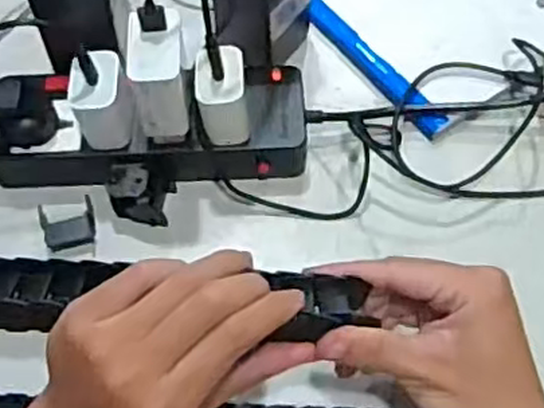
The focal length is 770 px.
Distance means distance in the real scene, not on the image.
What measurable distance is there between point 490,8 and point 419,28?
0.056m

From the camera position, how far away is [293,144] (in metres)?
0.479

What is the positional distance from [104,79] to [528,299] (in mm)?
280

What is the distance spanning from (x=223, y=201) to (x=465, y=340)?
19.4 cm

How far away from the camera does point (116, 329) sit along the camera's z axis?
0.325 meters

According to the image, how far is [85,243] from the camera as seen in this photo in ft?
1.558

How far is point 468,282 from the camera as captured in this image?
1.179 feet

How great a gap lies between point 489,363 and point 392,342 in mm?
44

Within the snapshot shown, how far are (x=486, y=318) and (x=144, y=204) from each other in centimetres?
21.9

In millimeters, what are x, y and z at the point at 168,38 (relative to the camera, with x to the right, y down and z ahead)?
(-56, -91, 418)

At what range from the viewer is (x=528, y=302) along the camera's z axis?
45.7 centimetres

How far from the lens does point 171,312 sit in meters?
0.325

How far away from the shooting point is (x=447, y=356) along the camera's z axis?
1.162 feet

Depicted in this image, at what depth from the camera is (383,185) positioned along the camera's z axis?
1.634 ft

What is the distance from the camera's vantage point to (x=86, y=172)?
1.586ft

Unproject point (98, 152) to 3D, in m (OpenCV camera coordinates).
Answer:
(-0.107, -0.033, 0.480)

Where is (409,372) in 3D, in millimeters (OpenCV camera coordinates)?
(62, 75, 353)
